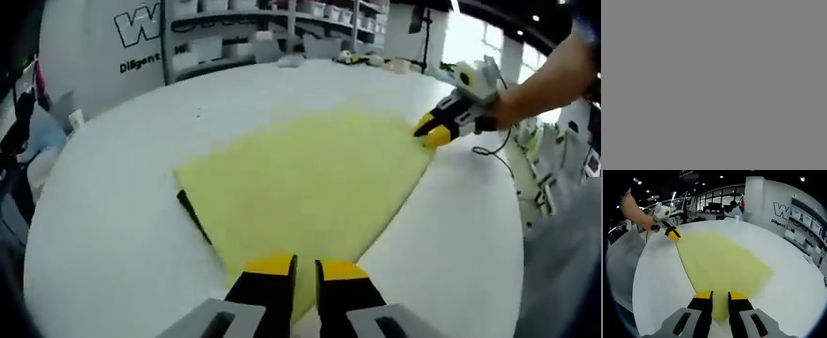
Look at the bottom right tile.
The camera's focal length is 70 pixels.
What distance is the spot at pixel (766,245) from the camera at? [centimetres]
34.2
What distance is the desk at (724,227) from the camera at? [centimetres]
53.8
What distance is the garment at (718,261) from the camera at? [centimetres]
21.0
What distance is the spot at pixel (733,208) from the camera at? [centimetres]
175.7
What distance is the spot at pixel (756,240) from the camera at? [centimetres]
38.3
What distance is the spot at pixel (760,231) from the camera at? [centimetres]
61.9
